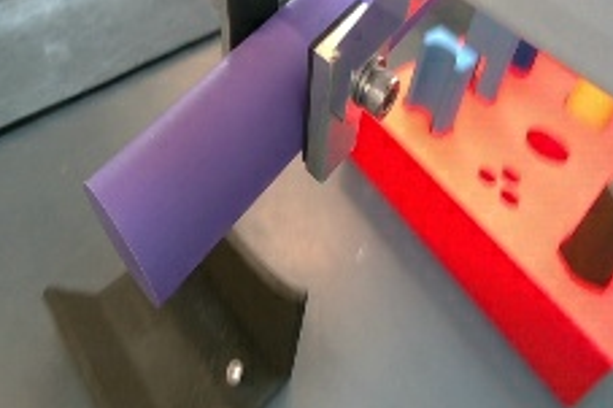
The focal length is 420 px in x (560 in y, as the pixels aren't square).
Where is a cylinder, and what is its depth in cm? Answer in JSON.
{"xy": [211, 185], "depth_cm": 12.5}
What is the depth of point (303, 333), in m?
0.299
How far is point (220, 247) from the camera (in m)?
0.280
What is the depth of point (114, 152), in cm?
37.8
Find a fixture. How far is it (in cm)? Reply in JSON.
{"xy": [174, 376], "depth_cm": 26.6}
